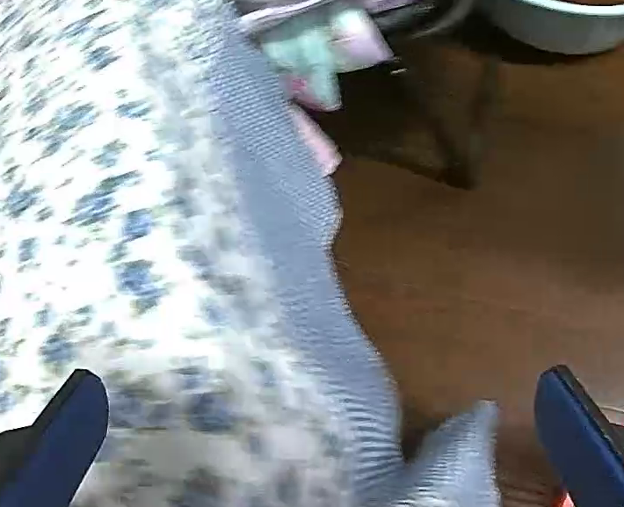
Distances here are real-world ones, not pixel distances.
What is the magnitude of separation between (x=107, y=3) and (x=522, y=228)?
576 millimetres

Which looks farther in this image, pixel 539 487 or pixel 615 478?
pixel 539 487

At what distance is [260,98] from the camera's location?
19.70 inches

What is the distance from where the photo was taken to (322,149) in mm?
609

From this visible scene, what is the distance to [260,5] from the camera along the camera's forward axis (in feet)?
1.635

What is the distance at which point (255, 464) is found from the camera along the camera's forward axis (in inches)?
6.45

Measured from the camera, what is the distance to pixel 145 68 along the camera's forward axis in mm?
278

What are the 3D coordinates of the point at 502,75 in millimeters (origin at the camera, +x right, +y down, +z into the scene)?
(307, -285, 801)

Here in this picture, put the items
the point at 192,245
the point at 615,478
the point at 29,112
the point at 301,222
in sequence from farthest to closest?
the point at 301,222
the point at 29,112
the point at 192,245
the point at 615,478

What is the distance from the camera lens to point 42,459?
8.2cm

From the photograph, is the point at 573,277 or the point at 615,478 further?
the point at 573,277

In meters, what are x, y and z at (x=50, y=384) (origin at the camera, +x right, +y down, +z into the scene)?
(-0.100, 0.051, 0.187)

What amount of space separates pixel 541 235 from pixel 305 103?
0.355m

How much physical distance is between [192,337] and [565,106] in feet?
2.454

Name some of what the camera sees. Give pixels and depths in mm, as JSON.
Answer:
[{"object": "light blue basin", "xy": [584, 3], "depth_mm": 654}]

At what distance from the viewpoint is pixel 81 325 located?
0.638ft

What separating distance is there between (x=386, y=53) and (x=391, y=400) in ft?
1.082

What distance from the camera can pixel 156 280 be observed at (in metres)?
0.194
